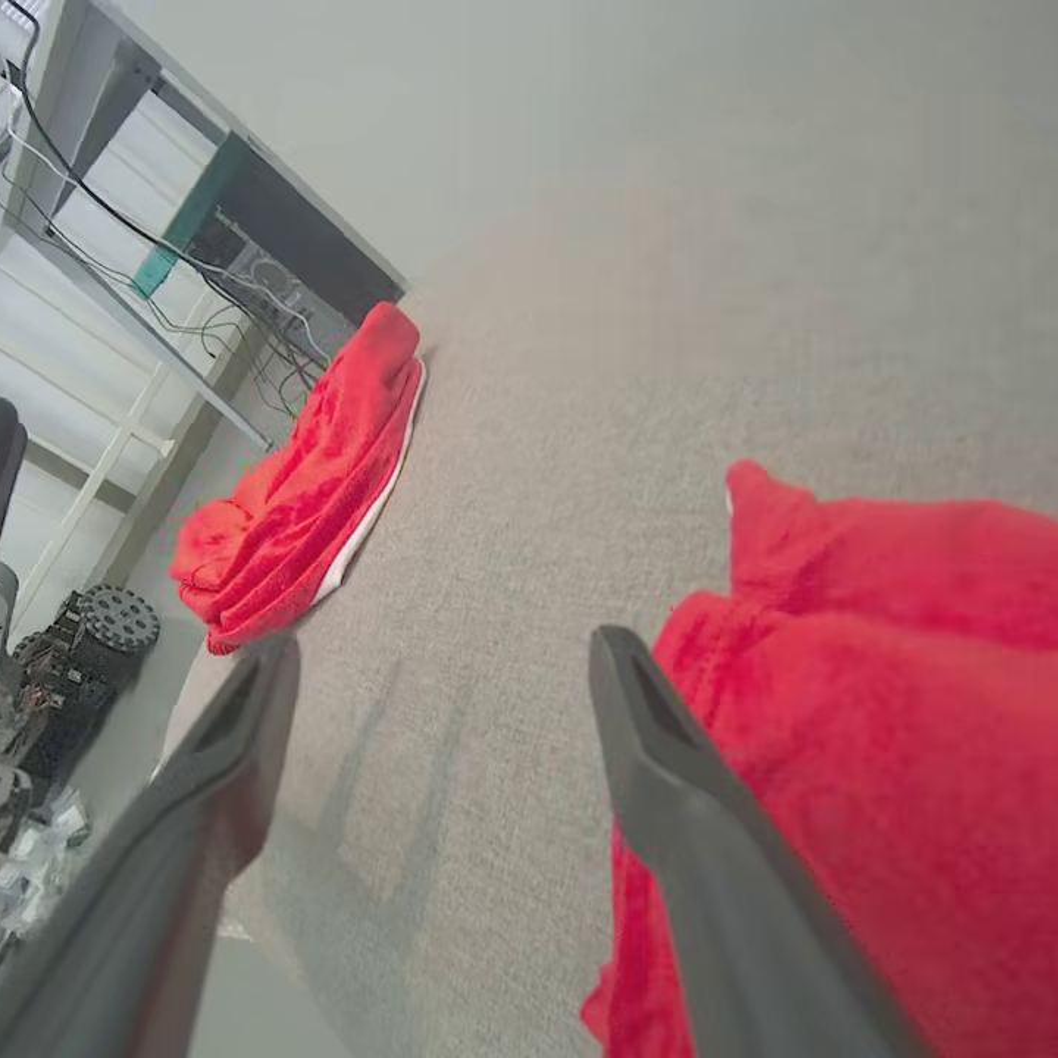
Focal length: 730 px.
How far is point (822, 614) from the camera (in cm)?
13.7
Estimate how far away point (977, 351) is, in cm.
17.5
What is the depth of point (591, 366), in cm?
29.9
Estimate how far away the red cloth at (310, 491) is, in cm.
43.3
